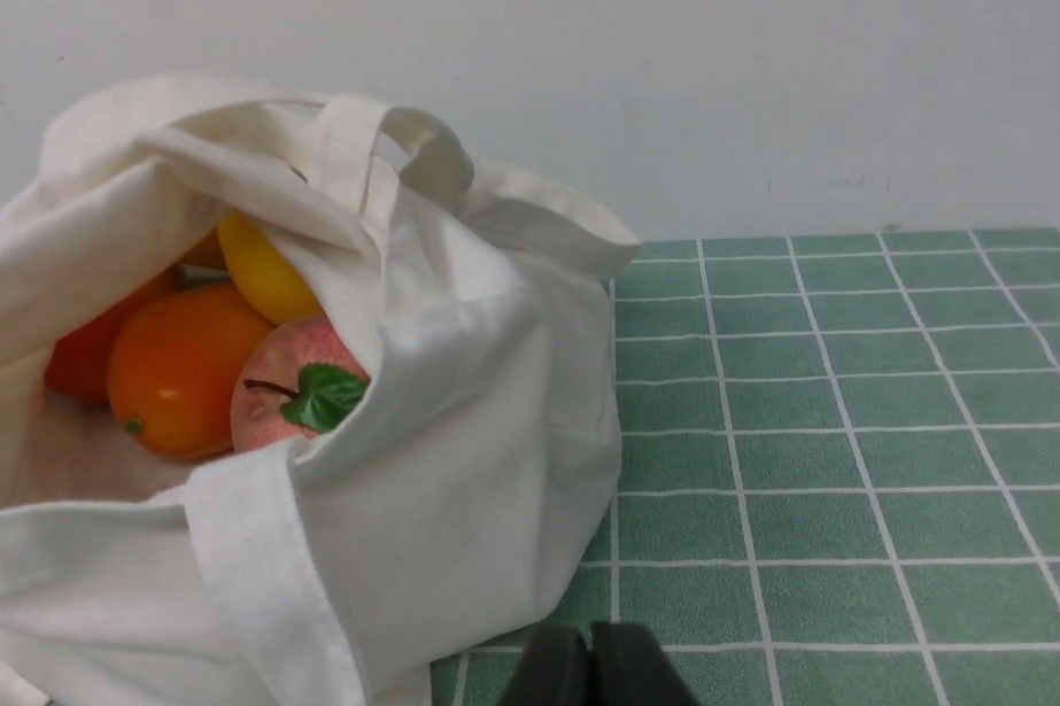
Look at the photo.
If we moved the green leaf instead of the camera, which way sideways would it need to go to be horizontally centred in the photo?

Right.

Look at the yellow fruit @ column 270, row 282. Is the white cloth bag @ column 229, row 598 farther from the camera than that, or closer?

Closer.

Toward the green leaf in the image: is the yellow fruit @ column 270, row 282 moved up or down?

Down.

If the robot picked up the yellow fruit @ column 270, row 282 and carried it over to the white cloth bag @ column 229, row 598, would it move up or down in the image?

Down.

The white cloth bag @ column 229, row 598 is fixed. To meet it, should the green leaf go farther from the camera or closer to the camera? Reply with one of those two words.

Closer.

